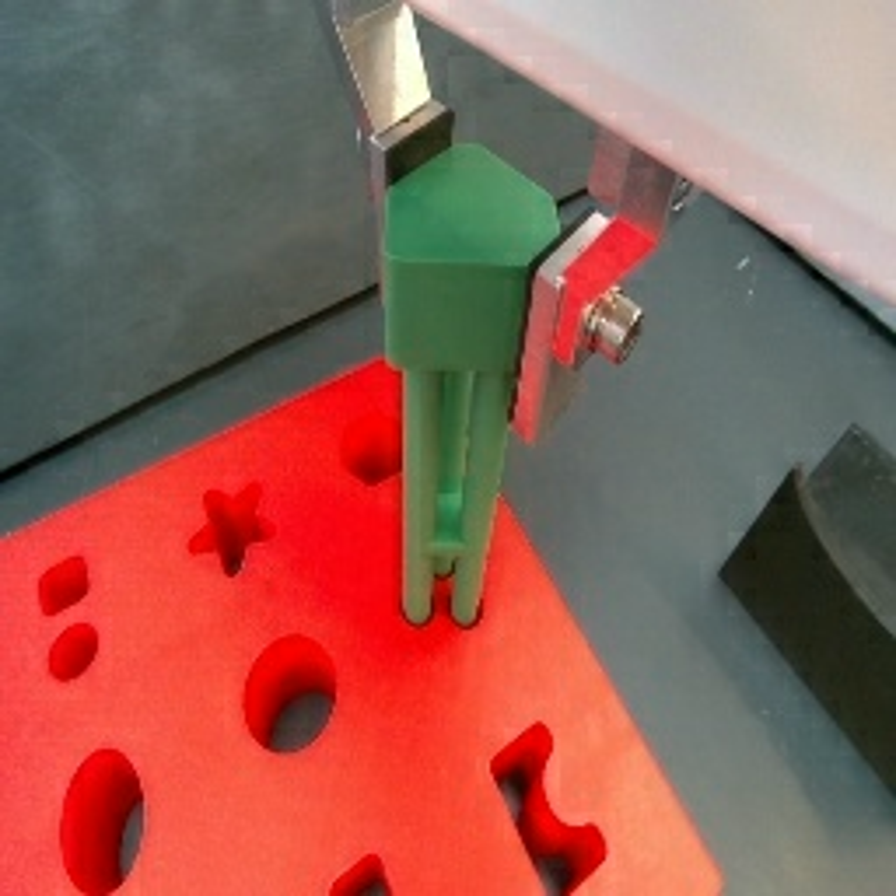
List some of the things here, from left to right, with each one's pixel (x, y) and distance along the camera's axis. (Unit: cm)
red board with holes: [215, 680]; 21.1 cm
black curved block: [817, 568]; 24.9 cm

